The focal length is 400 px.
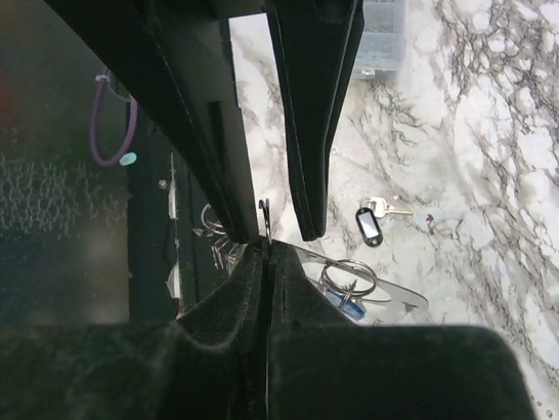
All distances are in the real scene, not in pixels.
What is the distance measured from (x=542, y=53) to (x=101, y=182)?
1.998 ft

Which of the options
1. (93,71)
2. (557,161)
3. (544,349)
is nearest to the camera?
(544,349)

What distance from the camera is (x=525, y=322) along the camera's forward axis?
0.418 meters

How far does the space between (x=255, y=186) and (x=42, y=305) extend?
0.965 ft

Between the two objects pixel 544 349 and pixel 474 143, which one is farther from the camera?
pixel 474 143

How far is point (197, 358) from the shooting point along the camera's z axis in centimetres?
4.7

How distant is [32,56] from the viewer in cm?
61.6

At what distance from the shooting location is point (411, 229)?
0.464 meters

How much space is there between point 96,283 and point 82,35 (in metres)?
0.460

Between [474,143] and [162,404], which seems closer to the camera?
[162,404]

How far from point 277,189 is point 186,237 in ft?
0.414

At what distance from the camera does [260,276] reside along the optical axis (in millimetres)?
113

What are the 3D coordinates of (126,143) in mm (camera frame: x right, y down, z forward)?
(-207, -90, 546)

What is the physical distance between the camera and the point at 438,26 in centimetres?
54.6

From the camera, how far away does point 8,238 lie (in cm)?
52.5

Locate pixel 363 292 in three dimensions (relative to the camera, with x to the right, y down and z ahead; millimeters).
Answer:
(95, 92, 450)

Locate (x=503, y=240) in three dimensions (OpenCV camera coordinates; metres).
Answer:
(0.255, 0.034, 0.447)

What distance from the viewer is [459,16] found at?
0.546m

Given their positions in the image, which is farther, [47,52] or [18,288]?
[47,52]

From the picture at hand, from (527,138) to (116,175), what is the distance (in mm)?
526

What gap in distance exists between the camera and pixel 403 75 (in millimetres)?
528

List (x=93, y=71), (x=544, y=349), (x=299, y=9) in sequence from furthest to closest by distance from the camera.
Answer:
(x=93, y=71)
(x=299, y=9)
(x=544, y=349)

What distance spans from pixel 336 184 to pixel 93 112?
1.169 ft
